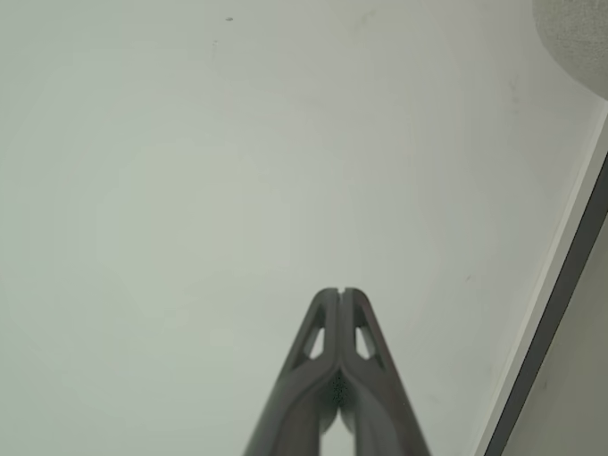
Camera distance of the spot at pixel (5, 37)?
0.57 meters
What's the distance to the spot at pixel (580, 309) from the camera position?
0.69 meters
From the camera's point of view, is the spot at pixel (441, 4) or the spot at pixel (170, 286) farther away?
the spot at pixel (170, 286)
